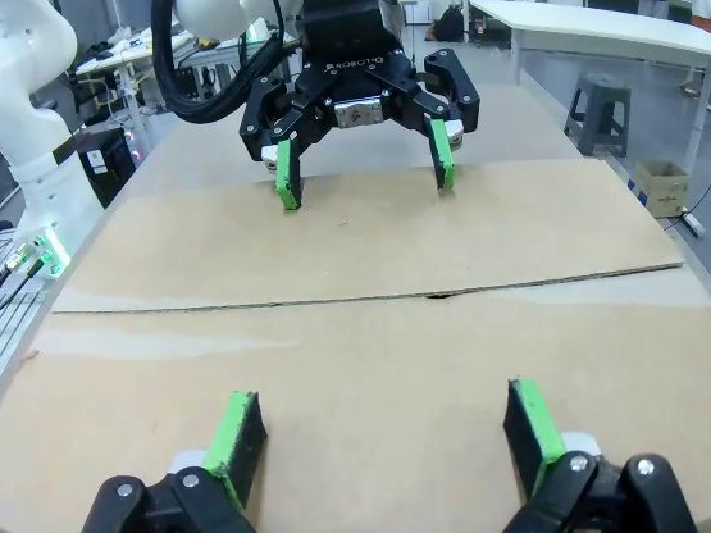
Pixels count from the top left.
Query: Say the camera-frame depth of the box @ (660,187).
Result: 161.9 cm
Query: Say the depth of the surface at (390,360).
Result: 17.8 cm
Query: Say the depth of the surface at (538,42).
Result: 124.8 cm
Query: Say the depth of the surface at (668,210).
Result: 168.2 cm
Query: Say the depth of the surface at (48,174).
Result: 57.6 cm
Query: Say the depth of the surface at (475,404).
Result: 14.5 cm
